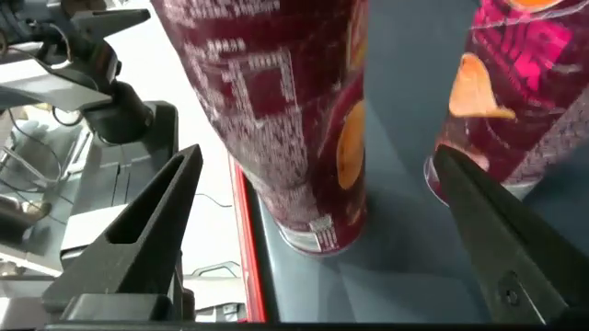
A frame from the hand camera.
Please tell me the depth of point [172, 123] as seen from the camera. Give it in inches. Answer: 19.6 in.
Please tell me the depth of point [272, 62] as seen from the camera. Give it in inches. Answer: 3.0 in.
Please tell me the depth of point [307, 73] as seen from the camera. Give it in inches. Answer: 3.2 in.
Please tell me the depth of point [312, 162] as seen from the camera. Give it in inches. Answer: 4.6 in.
Please tell me the depth of point [330, 250] as seen from the camera. Give it in inches. Answer: 7.9 in.
Please tell me the depth of point [144, 265] as seen from the camera. Give it in inches. Answer: 3.1 in.
Find the depth of point [199, 28]. Give it in inches. Answer: 2.7 in.
